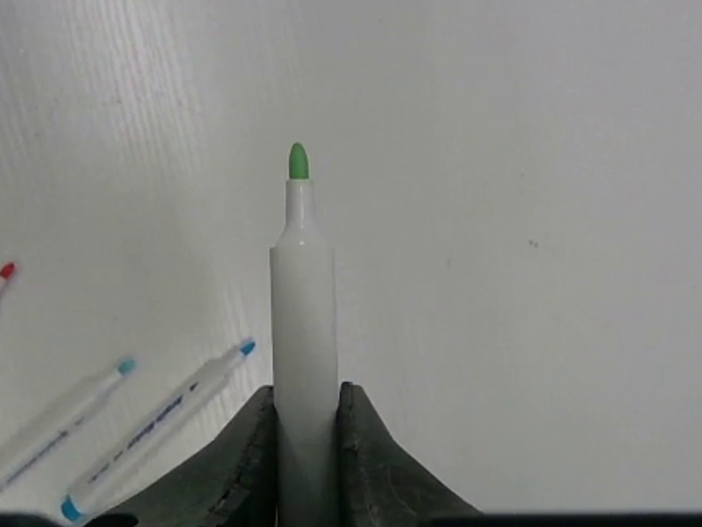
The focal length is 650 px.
**how far away is the uncapped green pen at pixel 304,278 from the camera in this shot
(Unit: centimetres) Reply in plain English.**
Depth: 13cm.

**Say how far the spot at 552,330 is from the uncapped green pen at pixel 304,278. (Unit: centimetres) Reply in plain English.**
About 26cm.

**Please report the distance between the lens and the spot at 258,147. (Unit: centimetres) Reply in plain English.**
30cm or so.

**From the viewpoint of this shot, is the spot at 110,305 under 40cm away?**
yes

**Is it the case that the spot at 614,472 is closer to the camera than the spot at 325,504?**
no

**Camera distance of the spot at 552,330? (Unit: centimetres) Reply in plain English.**
35cm or so.

**Find the distance between the spot at 647,177 and the camera. (Unit: centimetres) Reply in plain English.**
It's roughly 37cm from the lens.

